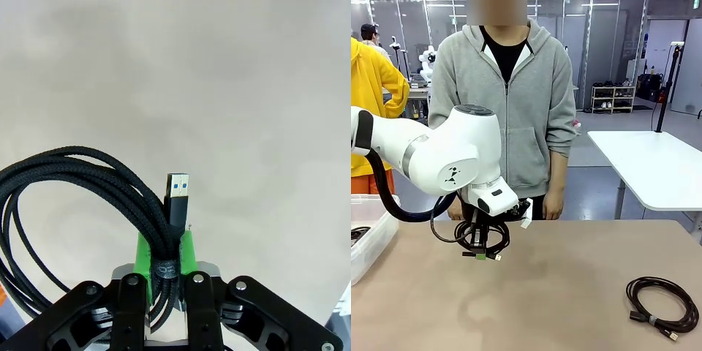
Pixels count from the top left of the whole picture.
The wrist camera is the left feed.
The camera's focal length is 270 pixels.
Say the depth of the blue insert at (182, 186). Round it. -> The depth is 13 cm.
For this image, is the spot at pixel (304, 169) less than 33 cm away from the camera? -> Yes
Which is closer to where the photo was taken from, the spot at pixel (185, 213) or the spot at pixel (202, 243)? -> The spot at pixel (185, 213) is closer.
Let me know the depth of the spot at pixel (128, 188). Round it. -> 13 cm from the camera.
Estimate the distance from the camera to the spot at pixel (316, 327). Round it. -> I'd say 7 cm.
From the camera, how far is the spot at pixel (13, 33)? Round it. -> 21 cm, roughly.
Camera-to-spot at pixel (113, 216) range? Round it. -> 29 cm or so.
